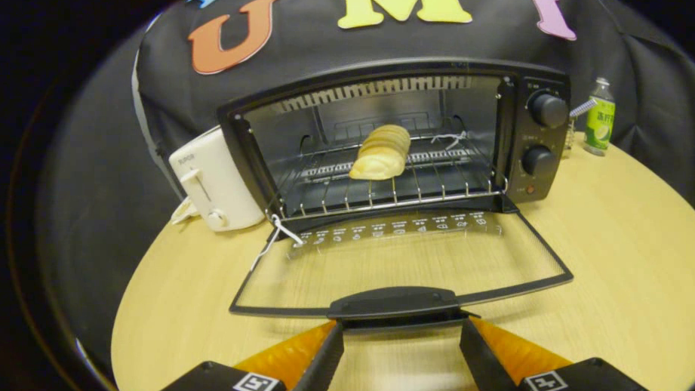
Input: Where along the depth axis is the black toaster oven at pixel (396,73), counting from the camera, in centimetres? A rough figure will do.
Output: I'd estimate 17 centimetres.
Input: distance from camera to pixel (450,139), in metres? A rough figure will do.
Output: Its depth is about 0.32 metres.
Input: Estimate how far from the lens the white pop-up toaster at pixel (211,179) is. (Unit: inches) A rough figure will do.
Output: That's 11 inches.
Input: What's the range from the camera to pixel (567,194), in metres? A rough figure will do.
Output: Roughly 0.23 metres from the viewpoint.
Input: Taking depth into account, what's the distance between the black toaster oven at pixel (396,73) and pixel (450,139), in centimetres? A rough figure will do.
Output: Approximately 19 centimetres.
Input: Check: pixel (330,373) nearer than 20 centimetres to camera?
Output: yes
